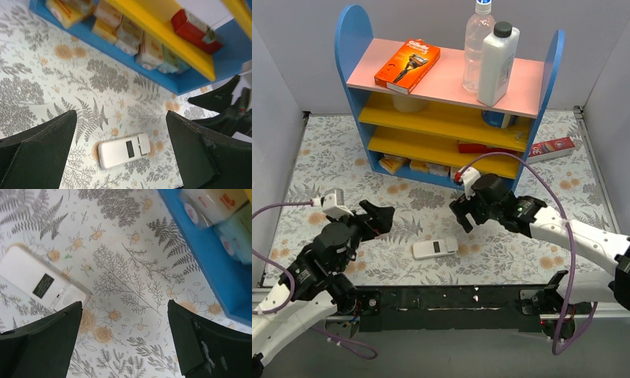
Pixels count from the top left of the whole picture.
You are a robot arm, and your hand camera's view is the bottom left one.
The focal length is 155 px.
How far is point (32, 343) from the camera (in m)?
0.071
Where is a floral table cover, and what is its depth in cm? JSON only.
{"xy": [130, 268], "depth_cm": 25.5}
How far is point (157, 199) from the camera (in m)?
0.249
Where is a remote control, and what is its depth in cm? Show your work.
Location: (37, 285)
Edges: (32, 297), (51, 270)
Size in pixels = sqrt((51 - 32)^2 + (297 - 270)^2) = 33 px
True size: about 5.2 cm
Distance = focal length * true size / size in pixels = 155 * 5.2 / 33 = 24.4 cm
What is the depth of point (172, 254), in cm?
25.6
